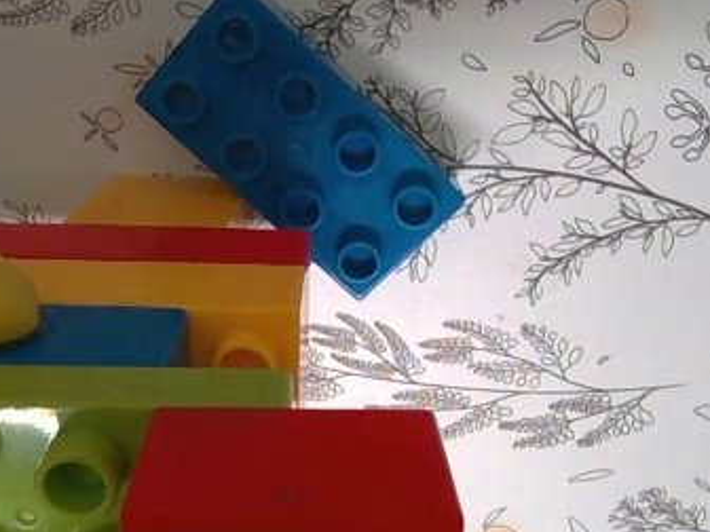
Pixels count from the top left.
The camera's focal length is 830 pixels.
Along the camera's depth axis, the red brick near [292, 522] relative to the blue brick near [303, 134] is closer.
Sliding the red brick near [292, 522] over to the blue brick near [303, 134] would move it in the image in this vertical direction: up.
